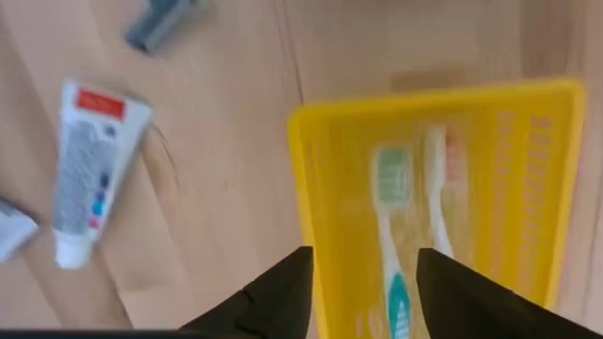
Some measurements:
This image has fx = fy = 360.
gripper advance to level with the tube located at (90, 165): 7.5 cm
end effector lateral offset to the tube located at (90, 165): 13.5 cm left
